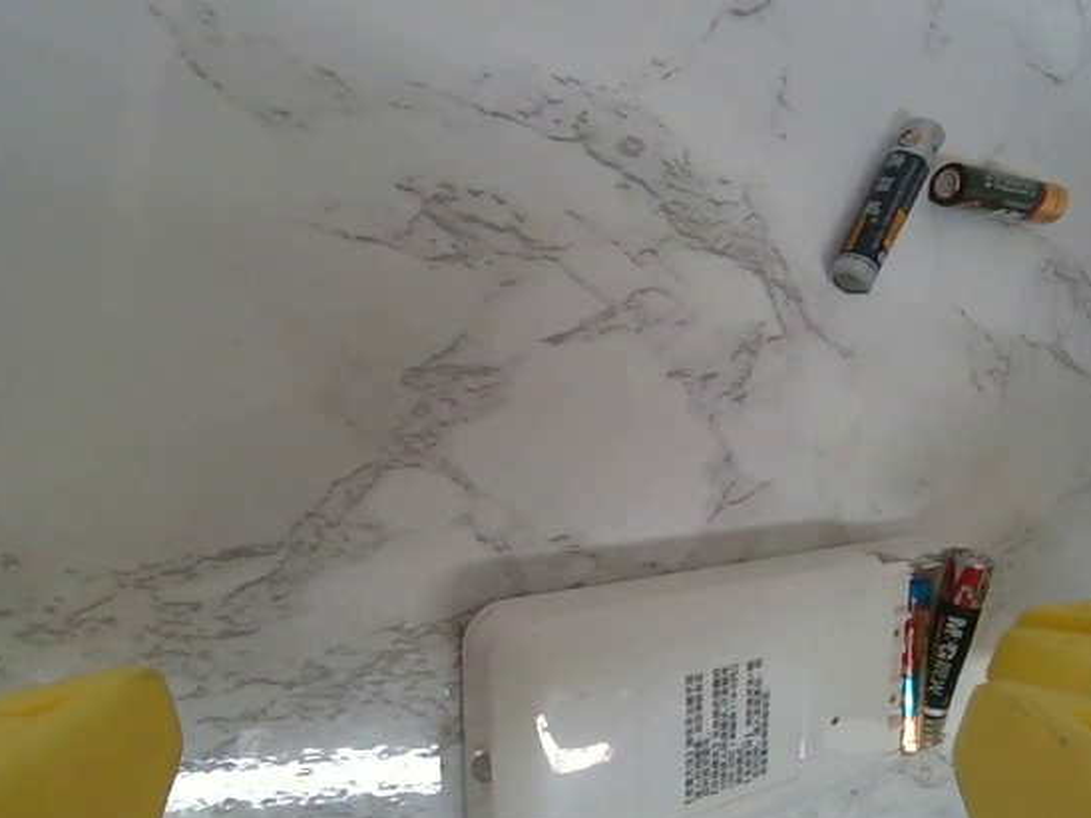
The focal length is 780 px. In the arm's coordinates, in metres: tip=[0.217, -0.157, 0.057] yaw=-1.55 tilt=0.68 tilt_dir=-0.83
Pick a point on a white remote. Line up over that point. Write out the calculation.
White remote: pixel (685, 727)
Spot straight below the gripper: (428, 622)
Offset right in the picture: about 0.043 m
Offset up in the picture: about -0.021 m
Picture right, in the arm's axes = (cos(yaw), sin(yaw)) = (cos(-1.55), sin(-1.55)) = (0.021, -1.000)
Picture up, in the arm's axes = (-sin(yaw), cos(yaw)) = (1.000, 0.021)
Move = offset right * picture right + offset up * picture up = 0.043 * (0.021, -1.000) + (-0.021) * (1.000, 0.021) = (-0.020, -0.043) m
New position = tip + move = (0.217, -0.157) + (-0.020, -0.043) = (0.197, -0.200) m
Distance to move = sqrt((-0.020)^2 + (-0.043)^2) = 0.047 m
Lined up already (within 0.02 m)? 0.047 >= 0.02, so no
